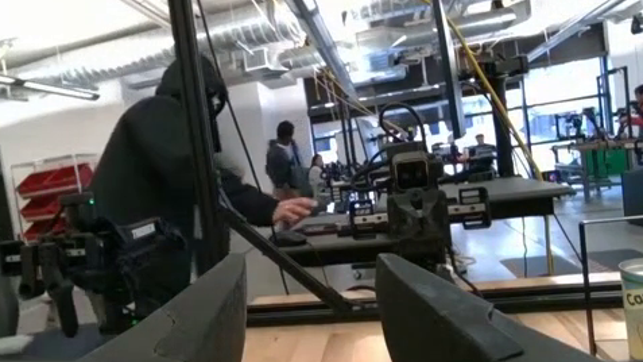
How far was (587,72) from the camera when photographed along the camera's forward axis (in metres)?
5.765

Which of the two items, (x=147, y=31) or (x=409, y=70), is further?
(x=409, y=70)

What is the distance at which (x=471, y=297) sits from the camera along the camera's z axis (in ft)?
0.277

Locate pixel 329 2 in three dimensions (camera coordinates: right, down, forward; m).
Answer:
(0.076, -1.973, 4.950)

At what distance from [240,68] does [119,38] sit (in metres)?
1.490

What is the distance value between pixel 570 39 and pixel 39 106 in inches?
264.75

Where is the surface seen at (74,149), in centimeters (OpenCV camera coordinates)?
(-316.7, -41.0, 535.9)

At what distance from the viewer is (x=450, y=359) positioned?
75 mm

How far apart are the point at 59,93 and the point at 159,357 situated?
627.4 centimetres

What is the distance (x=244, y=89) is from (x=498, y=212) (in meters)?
4.924

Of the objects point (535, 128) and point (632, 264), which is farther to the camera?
point (535, 128)

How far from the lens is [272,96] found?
5.709 metres

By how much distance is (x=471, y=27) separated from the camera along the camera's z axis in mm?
5833

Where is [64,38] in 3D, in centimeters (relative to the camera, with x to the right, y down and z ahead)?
(-293.7, -162.8, 477.3)

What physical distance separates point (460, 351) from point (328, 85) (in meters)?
5.695

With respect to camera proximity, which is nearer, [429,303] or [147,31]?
[429,303]

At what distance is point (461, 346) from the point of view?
71 mm

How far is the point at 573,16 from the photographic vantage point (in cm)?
580.2

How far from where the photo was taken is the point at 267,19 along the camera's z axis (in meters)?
4.877

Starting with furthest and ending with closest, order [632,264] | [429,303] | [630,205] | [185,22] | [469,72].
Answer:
1. [630,205]
2. [469,72]
3. [185,22]
4. [632,264]
5. [429,303]

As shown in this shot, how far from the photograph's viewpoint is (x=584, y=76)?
5.766 m

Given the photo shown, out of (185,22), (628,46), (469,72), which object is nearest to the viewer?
(185,22)

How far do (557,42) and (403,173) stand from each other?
20.103ft
